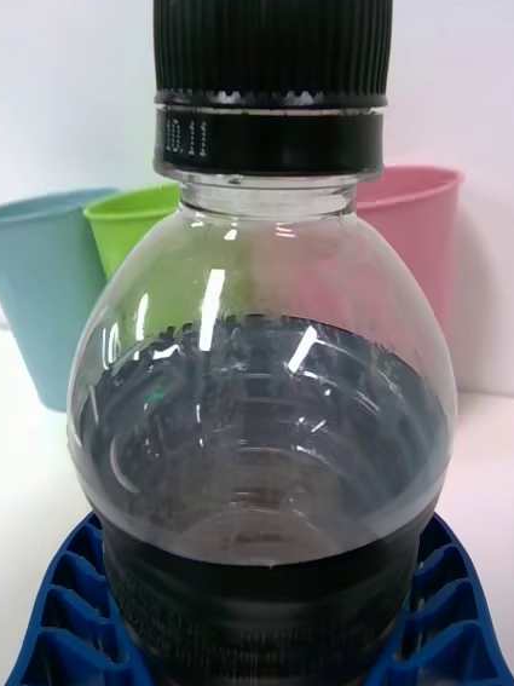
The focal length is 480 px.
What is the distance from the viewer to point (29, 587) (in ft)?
1.133

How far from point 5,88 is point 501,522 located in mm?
693

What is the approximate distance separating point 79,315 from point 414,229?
34.9 cm

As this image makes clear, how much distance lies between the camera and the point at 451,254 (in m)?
0.353

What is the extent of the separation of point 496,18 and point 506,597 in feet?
1.310

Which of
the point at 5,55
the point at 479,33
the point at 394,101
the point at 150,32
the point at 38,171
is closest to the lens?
the point at 479,33

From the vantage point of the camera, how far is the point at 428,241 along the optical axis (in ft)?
1.057

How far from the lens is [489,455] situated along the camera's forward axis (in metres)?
0.406

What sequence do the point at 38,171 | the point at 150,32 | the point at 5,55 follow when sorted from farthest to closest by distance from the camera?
the point at 38,171
the point at 5,55
the point at 150,32

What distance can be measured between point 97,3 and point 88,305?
0.999 feet

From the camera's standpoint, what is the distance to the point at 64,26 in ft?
1.631

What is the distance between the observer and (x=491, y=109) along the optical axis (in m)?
0.370

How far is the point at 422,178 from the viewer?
39.2 centimetres

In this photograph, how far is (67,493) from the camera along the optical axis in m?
0.436

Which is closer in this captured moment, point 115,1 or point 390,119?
point 390,119

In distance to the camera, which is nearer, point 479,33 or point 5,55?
point 479,33

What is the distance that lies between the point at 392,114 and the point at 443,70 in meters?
0.049

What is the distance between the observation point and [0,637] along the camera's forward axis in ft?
1.028

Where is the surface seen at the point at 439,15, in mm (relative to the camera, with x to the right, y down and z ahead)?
(139, -250, 358)

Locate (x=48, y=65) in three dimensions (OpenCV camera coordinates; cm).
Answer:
(-23.5, -31.3, 52.9)

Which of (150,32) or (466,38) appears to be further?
(150,32)

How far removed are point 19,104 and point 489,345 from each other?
60.3 centimetres

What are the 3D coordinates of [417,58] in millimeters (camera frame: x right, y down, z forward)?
(129, -228, 377)
